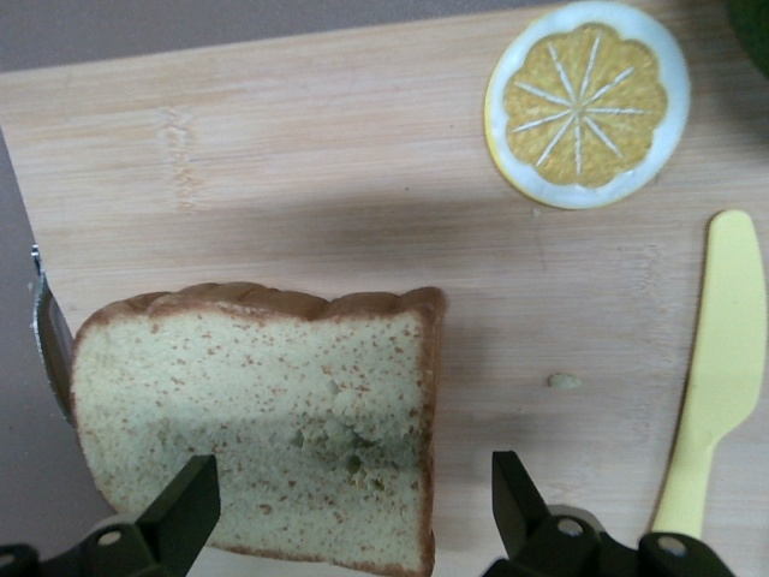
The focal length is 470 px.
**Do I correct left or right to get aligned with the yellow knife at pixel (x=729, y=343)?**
right

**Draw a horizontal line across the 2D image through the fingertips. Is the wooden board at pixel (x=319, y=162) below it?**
no

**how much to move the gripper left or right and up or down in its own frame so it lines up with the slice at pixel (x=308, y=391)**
left: 1.7 cm, then up: 2.3 cm

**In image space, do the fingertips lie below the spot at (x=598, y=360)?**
yes

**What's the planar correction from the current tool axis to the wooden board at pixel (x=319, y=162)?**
left: 1.2 cm, then up: 10.3 cm

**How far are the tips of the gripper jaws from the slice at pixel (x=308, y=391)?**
around 2.9 cm

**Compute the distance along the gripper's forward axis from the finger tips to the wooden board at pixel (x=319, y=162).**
around 0.6 cm

